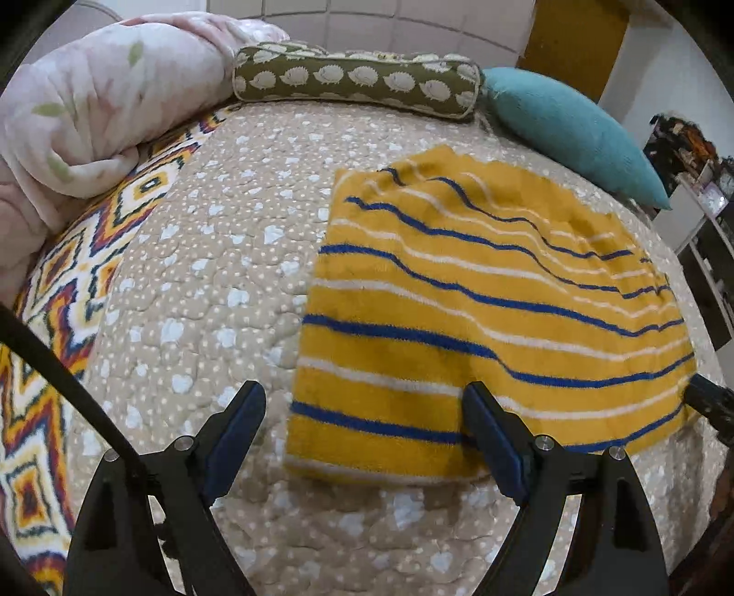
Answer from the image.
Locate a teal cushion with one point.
(569, 128)
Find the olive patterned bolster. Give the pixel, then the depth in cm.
(358, 86), 33 centimeters
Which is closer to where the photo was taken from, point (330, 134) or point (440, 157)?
Point (440, 157) is closer.
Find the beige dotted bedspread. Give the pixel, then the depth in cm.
(206, 284), 17 centimeters
